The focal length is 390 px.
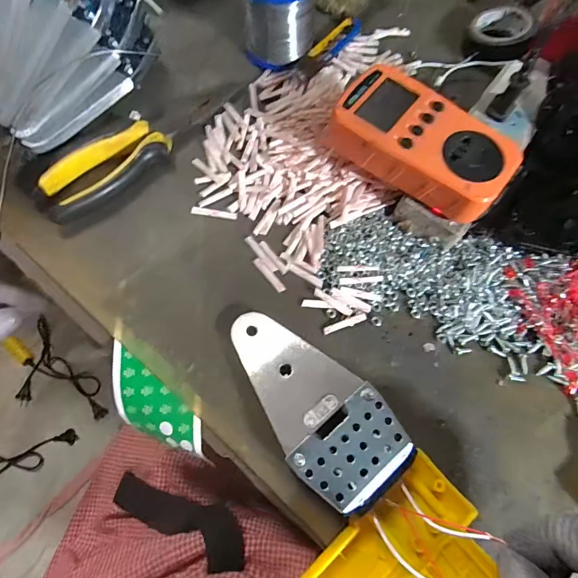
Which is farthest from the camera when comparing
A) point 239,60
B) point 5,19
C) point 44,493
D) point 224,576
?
point 44,493

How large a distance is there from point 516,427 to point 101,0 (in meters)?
0.418

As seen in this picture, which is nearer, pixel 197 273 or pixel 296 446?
pixel 296 446

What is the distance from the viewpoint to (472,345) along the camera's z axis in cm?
28.8

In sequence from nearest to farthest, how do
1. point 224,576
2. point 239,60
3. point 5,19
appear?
point 5,19, point 224,576, point 239,60

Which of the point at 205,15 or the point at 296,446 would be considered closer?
the point at 296,446

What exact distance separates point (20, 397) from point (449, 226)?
1086 millimetres

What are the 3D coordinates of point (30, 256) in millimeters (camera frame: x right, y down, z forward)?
(-199, -25, 300)

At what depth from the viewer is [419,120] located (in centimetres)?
27.0

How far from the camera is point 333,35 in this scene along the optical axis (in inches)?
14.27

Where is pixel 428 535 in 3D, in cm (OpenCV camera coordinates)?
(8.8, 15.5, 24.4)

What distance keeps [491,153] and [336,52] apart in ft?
0.599

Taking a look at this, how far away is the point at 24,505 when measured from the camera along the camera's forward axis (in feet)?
2.945

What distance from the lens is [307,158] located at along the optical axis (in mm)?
320

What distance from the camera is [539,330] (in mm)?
291

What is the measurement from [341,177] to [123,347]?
21.1 cm

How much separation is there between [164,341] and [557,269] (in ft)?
0.957

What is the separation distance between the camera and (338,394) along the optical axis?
0.253 m

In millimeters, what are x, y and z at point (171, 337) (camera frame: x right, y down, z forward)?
(-84, 35, 280)

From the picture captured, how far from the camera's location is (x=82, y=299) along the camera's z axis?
0.286 meters

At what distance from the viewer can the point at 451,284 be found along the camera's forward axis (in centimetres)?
29.5

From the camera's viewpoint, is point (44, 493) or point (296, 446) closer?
point (296, 446)

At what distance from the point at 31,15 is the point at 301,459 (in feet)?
1.056
